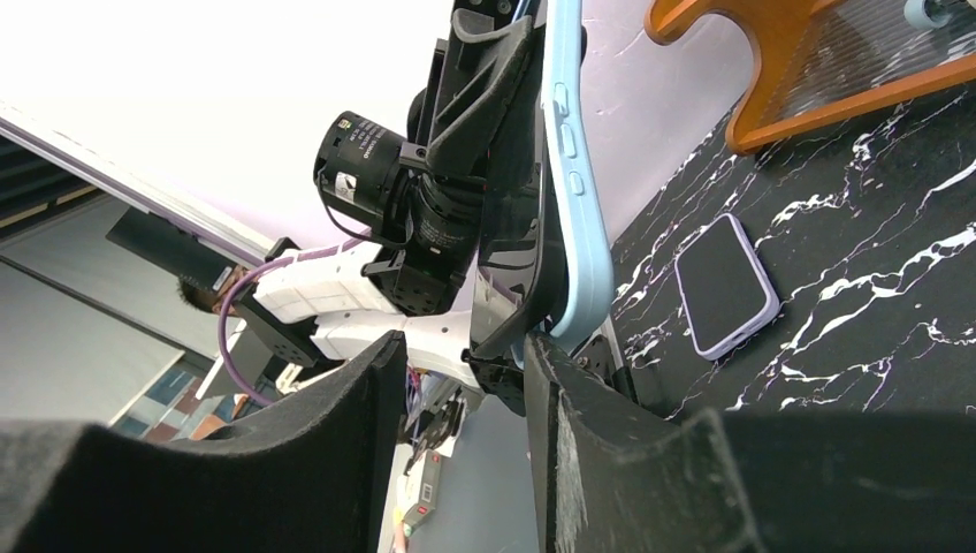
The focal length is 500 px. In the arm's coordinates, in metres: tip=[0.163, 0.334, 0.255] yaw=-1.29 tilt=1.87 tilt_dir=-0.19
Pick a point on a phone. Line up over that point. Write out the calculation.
Phone: at (730, 300)
Where the gripper would land: below the picture
Offset right in the picture ≈ 0.053 m
Offset up in the picture ≈ 0.247 m
Picture right, in the arm's axes = (cos(yaw), sin(yaw)) = (cos(-1.29), sin(-1.29)) = (0.277, -0.961)
Picture up, in the arm's axes = (-sin(yaw), cos(yaw)) = (0.961, 0.277)
Move = offset right * picture right + offset up * picture up = 0.053 * (0.277, -0.961) + 0.247 * (0.961, 0.277) = (0.252, 0.017) m
Target = tip + move = (0.163, 0.334) + (0.252, 0.017) = (0.415, 0.351) m
Distance to move = sqrt(0.252^2 + 0.017^2) = 0.253 m
Lined up already (within 0.02 m)? 0.253 >= 0.02, so no
